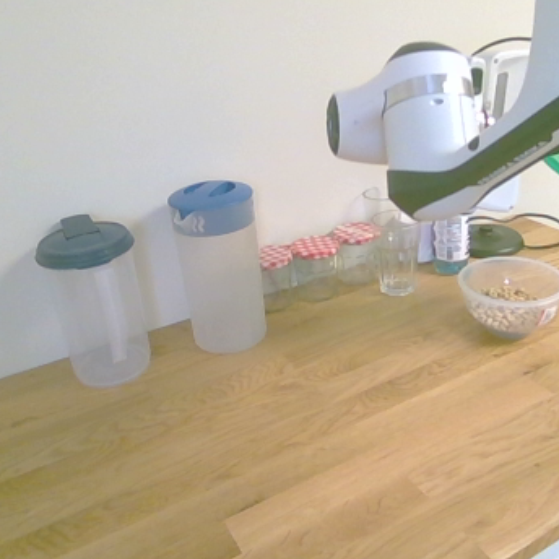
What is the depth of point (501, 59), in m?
0.75
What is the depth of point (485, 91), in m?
0.75
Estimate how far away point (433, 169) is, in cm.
61.6
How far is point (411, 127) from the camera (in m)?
0.63
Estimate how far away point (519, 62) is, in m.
0.77
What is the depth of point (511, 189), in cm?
81.8
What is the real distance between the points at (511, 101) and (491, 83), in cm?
4.2
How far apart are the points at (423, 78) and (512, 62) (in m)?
0.19
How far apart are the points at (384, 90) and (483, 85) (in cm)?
15.0
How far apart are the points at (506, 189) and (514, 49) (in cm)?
16.9
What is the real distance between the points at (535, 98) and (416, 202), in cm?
16.1
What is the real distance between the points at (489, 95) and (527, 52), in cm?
7.0
